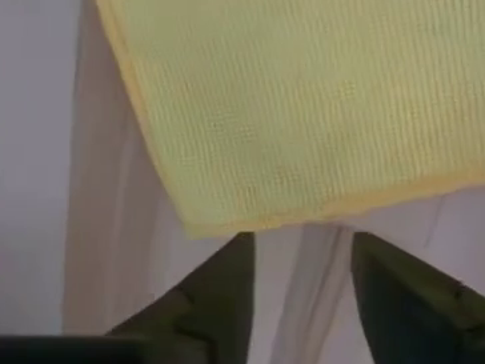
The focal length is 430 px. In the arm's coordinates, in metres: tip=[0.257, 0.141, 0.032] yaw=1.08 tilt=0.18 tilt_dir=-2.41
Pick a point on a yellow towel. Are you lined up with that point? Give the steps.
Yellow towel: pixel (369, 68)
Going straight down, the gripper lands at: (314, 195)
Gap right in the image ≈ 0.015 m
Gap up in the image ≈ 0.042 m
Image right, in the arm's axes = (cos(yaw), sin(yaw)) = (cos(1.08), sin(1.08)) = (0.471, 0.882)
Image up, in the arm's axes = (-sin(yaw), cos(yaw)) = (-0.882, 0.471)
Move = gap right * image right + gap up * image up = 0.015 * (0.471, 0.882) + 0.042 * (-0.882, 0.471) = (-0.030, 0.033) m
Target = tip + move = (0.257, 0.141) + (-0.030, 0.033) = (0.227, 0.174) m
Length of the move = sqrt((-0.030)^2 + 0.033^2) = 0.045 m
Lined up (within 0.02 m)? 0.045 >= 0.02, so no
